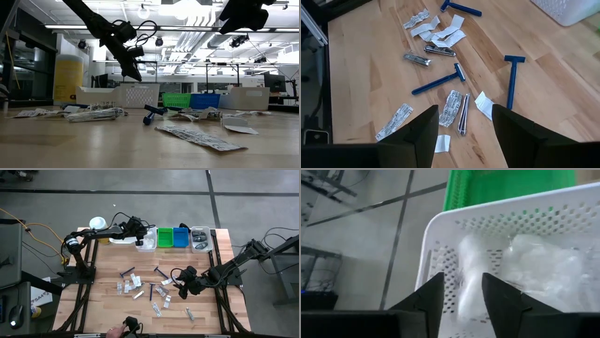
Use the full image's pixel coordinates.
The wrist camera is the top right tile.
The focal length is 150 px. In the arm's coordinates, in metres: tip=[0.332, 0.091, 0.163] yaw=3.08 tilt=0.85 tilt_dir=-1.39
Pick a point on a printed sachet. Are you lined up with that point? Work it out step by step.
Printed sachet: at (451, 108)
Going straight down, the gripper lands at: (486, 138)
Offset right in the picture ~ -0.059 m
Offset up in the picture ~ 0.056 m
Picture right, in the arm's axes = (cos(yaw), sin(yaw)) = (cos(3.08), sin(3.08)) = (-0.998, 0.062)
Picture up, in the arm's axes = (-sin(yaw), cos(yaw)) = (-0.062, -0.998)
Move = offset right * picture right + offset up * picture up = -0.059 * (-0.998, 0.062) + 0.056 * (-0.062, -0.998) = (0.055, -0.060) m
Target = tip + move = (0.332, 0.091) + (0.055, -0.060) = (0.387, 0.031) m
Length of the move = sqrt(0.055**2 + (-0.060)**2) = 0.081 m
Lined up (within 0.02 m)? 0.081 >= 0.02, so no
